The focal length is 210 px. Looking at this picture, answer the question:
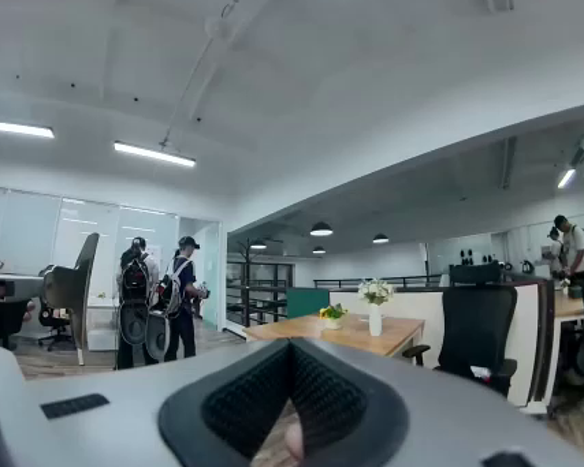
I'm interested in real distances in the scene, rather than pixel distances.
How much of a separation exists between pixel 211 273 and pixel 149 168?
8.315ft

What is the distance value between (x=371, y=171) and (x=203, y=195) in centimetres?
345.4

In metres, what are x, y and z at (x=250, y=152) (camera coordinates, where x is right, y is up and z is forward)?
(-0.806, 1.611, 3.886)

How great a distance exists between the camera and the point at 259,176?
12.205ft

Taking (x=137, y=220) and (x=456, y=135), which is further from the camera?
(x=137, y=220)

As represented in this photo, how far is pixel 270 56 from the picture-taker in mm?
2154

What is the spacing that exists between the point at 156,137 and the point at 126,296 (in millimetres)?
2966

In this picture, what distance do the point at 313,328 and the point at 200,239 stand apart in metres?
3.963

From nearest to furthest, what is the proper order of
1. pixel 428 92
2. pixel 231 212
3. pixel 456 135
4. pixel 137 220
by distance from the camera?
1. pixel 456 135
2. pixel 428 92
3. pixel 137 220
4. pixel 231 212

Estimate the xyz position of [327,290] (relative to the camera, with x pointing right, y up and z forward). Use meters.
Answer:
(0.380, -0.605, 2.137)

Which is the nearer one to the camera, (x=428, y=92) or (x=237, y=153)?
(x=428, y=92)

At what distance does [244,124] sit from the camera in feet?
10.943

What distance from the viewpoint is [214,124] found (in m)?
3.249

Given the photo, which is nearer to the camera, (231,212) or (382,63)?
(382,63)

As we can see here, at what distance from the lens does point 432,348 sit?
1267 millimetres

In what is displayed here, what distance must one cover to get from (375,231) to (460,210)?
2.559 metres

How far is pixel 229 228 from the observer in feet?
14.336

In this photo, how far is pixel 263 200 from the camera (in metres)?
3.488

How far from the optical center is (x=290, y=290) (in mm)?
2577

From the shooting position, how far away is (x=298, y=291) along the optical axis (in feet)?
8.055

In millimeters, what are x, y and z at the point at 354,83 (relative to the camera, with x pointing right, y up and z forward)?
(784, 1867, 2197)

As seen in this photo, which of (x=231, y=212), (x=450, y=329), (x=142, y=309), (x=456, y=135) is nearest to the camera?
(x=450, y=329)

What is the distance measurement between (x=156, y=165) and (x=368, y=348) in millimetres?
4494
